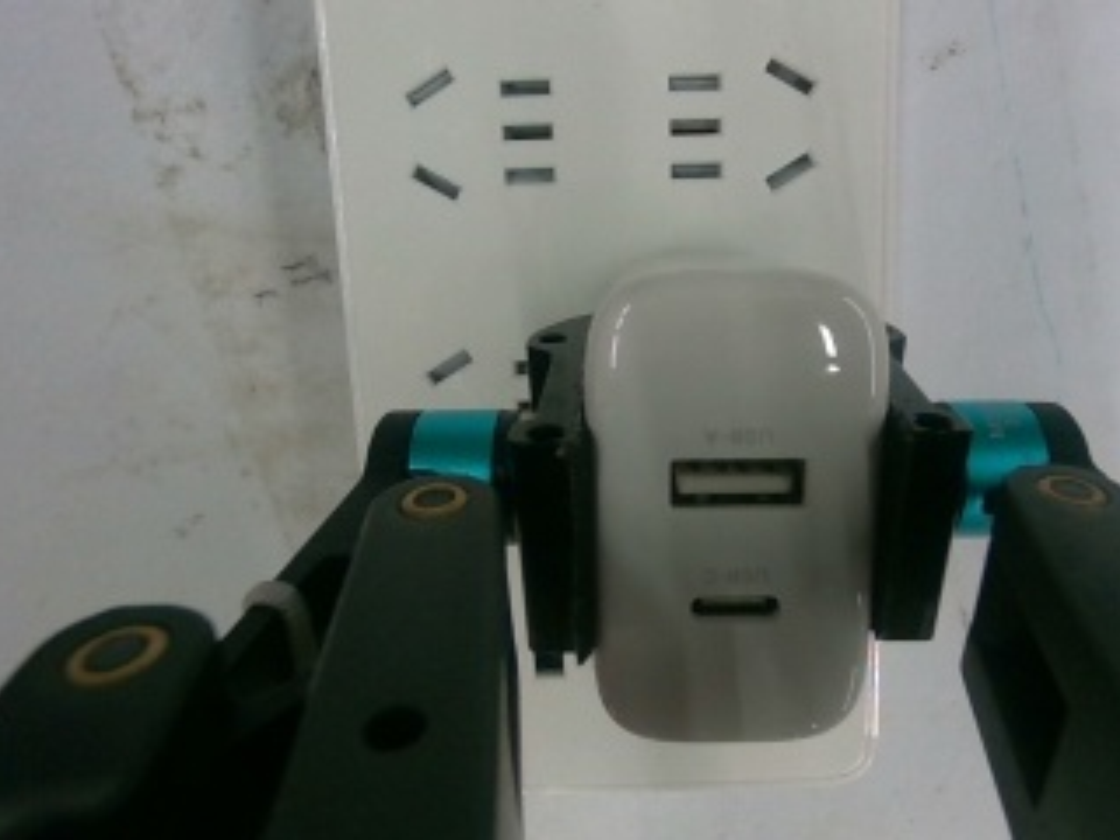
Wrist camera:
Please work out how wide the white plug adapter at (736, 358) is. 0.033 metres.
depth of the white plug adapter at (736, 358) 0.087 metres.
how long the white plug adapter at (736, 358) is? 0.060 metres.
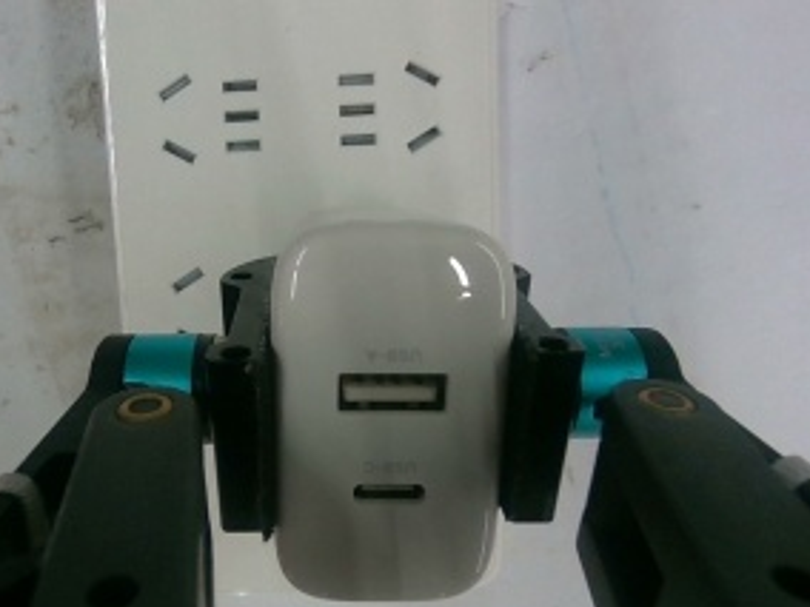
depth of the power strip 0.134 metres.
